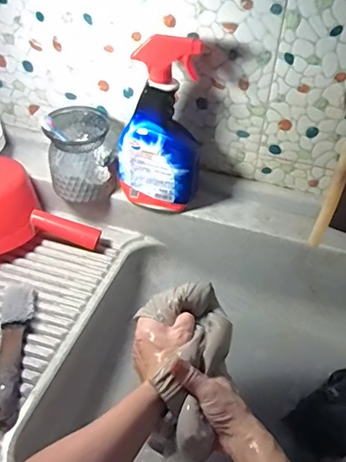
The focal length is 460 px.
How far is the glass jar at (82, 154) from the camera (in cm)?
76.0
